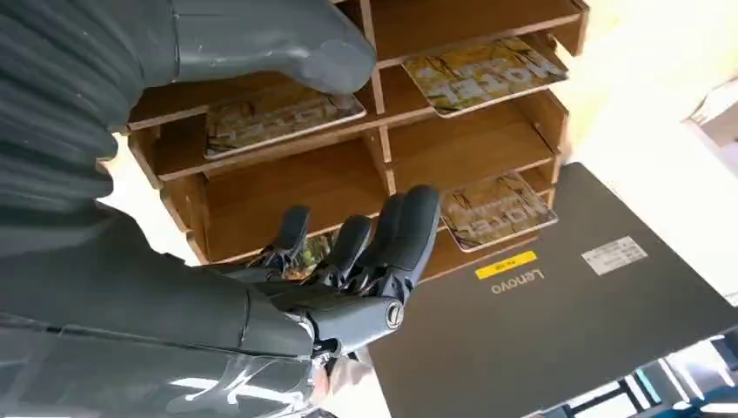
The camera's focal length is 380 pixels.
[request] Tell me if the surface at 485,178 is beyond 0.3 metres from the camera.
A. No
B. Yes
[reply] A
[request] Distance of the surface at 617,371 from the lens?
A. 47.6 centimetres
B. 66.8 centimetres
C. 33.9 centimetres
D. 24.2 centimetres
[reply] C
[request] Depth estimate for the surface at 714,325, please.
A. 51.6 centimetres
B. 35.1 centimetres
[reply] B
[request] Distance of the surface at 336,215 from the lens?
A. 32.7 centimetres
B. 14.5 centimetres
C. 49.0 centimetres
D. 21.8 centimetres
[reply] D
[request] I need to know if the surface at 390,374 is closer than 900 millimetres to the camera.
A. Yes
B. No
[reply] A
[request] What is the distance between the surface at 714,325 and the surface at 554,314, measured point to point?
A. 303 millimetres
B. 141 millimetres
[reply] B
